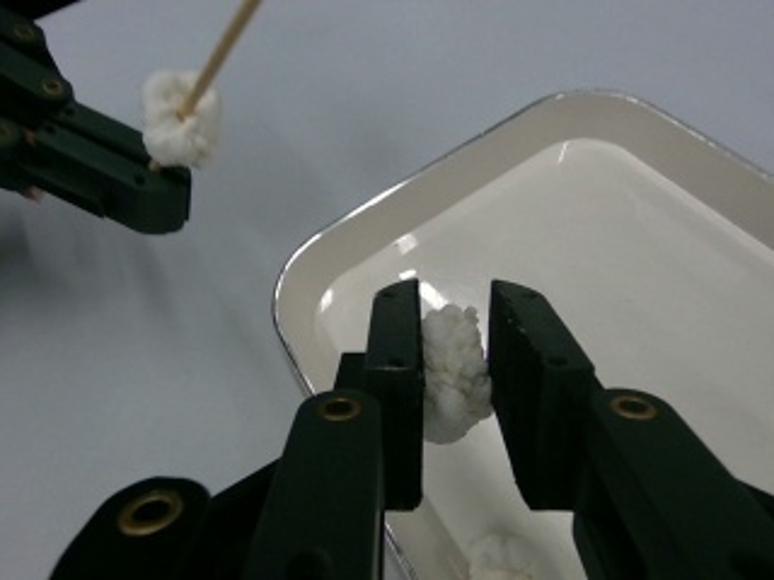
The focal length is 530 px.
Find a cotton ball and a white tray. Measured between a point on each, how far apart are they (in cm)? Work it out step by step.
Cotton ball: pixel (182, 138), depth ≈ 12.8 cm
White tray: pixel (741, 308), depth ≈ 15.4 cm
Offset in the image plane ≈ 15.9 cm
Depth offset = 15.4 - 12.8 = 2.6 cm
Straight-line distance = √(offset in the image plane² + depth offset²) = √(15.9² + 2.6²) = 16.1 cm
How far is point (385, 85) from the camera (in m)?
0.252
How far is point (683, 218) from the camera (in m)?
0.175
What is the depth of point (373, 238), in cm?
18.9
